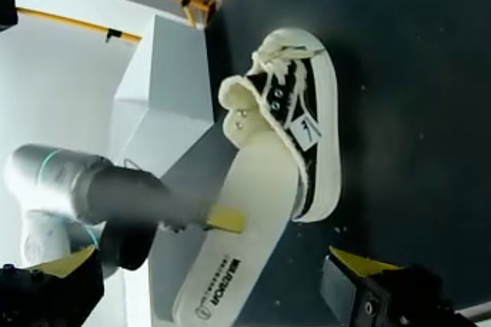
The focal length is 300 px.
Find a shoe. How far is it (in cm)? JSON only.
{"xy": [287, 94], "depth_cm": 32.2}
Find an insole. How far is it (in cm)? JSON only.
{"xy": [261, 182], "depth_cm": 32.0}
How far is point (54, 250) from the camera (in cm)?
35.1
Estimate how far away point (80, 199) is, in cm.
33.7
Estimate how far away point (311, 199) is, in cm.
30.3
